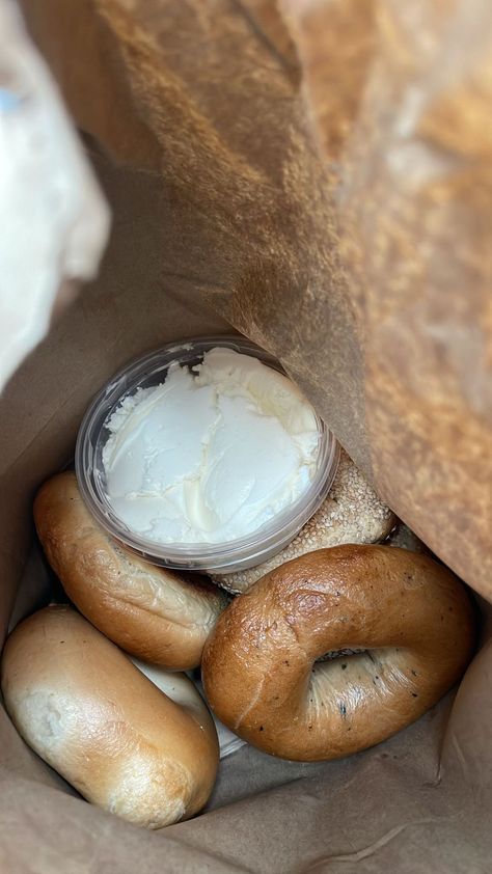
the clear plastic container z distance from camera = 50.7 cm
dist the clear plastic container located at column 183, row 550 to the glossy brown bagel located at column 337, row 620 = 7.7 cm
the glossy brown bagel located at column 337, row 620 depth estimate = 46.9 cm
